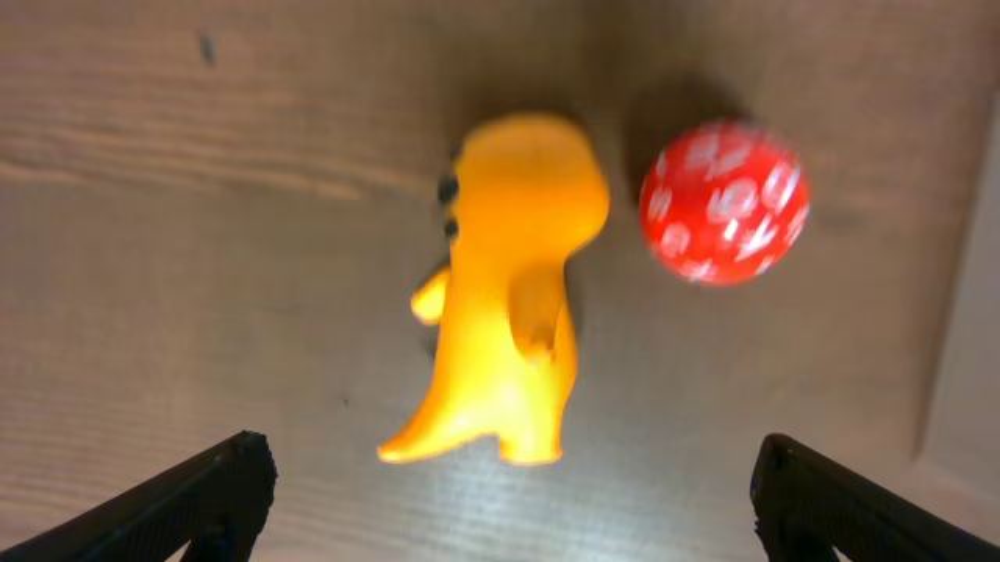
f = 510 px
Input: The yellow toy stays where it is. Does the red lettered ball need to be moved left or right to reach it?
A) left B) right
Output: A) left
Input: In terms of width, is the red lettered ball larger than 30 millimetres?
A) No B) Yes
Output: B) Yes
